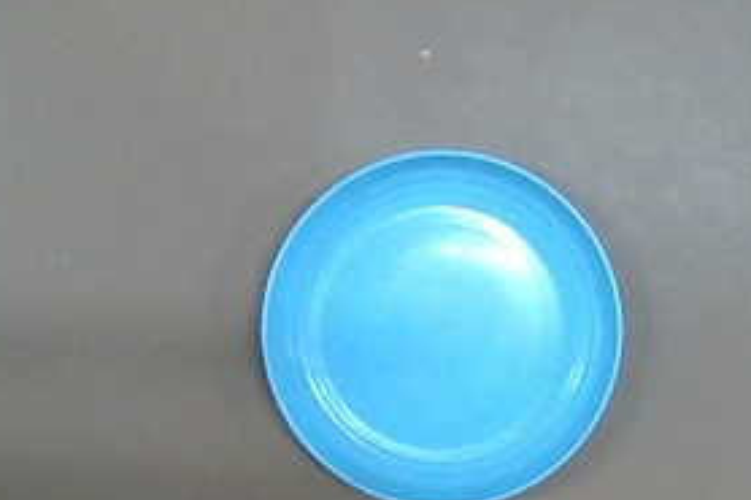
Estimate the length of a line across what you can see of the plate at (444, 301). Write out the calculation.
True span: about 19.8 cm
Opposite edges: (263, 331), (622, 331)
Apparent span = 622 - 263 = 359 px
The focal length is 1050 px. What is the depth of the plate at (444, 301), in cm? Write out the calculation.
Depth = focal length * true span / apparent span = 1050 * 19.8 / 359 = 57.9 cm
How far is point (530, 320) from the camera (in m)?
0.59
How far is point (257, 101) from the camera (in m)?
0.58
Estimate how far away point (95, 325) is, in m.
0.59
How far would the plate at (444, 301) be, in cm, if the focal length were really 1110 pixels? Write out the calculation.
Depth = focal length * true span / apparent span = 1110 * 19.8 / 359 = 61.2 cm
